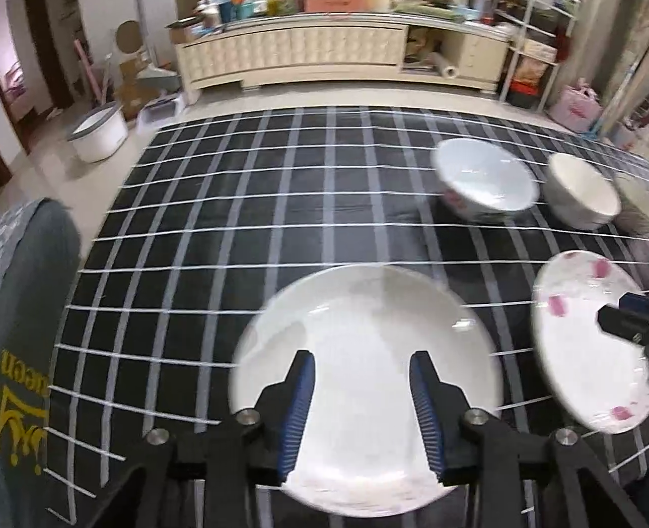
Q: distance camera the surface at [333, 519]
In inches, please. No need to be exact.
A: The surface at [333, 519] sits about 6 in away.
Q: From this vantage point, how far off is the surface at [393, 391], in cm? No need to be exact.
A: It's roughly 20 cm from the lens.
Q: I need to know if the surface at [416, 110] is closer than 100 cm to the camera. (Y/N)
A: Y.
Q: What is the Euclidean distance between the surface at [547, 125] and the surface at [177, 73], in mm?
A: It comes to 2075 mm.
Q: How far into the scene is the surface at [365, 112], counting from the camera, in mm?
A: It's about 439 mm away.
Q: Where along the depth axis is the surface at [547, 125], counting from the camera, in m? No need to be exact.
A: Maybe 1.31 m.
